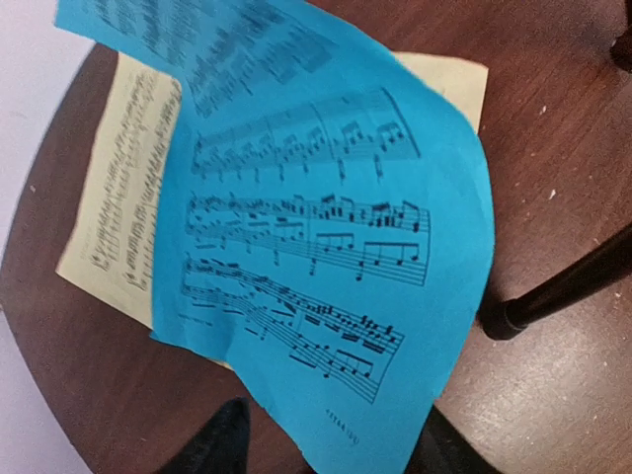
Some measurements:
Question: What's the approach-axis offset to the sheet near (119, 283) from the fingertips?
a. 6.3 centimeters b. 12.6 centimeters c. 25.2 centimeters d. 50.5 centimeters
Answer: b

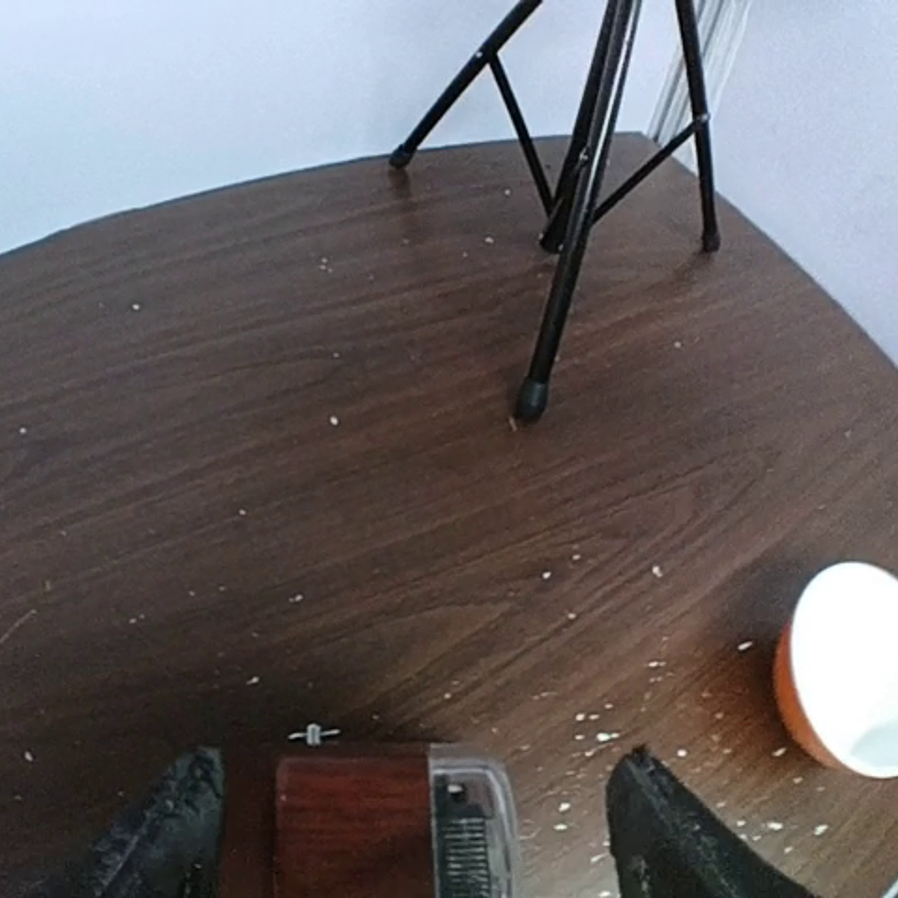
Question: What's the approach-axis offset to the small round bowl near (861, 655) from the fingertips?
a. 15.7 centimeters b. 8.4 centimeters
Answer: a

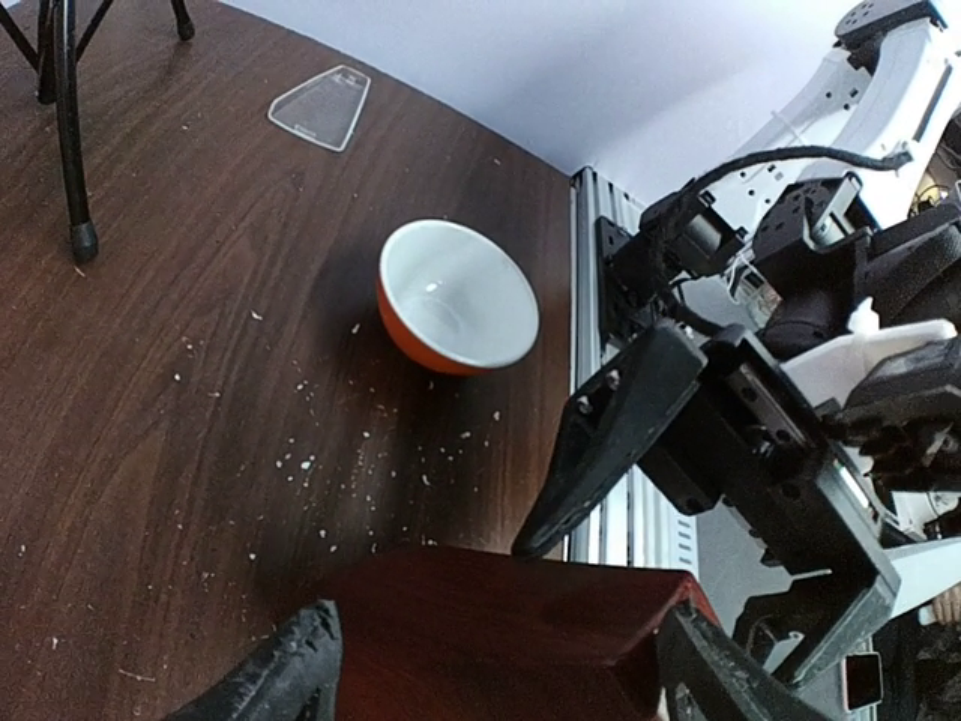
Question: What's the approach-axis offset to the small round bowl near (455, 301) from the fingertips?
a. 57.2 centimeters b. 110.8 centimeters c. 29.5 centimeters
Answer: c

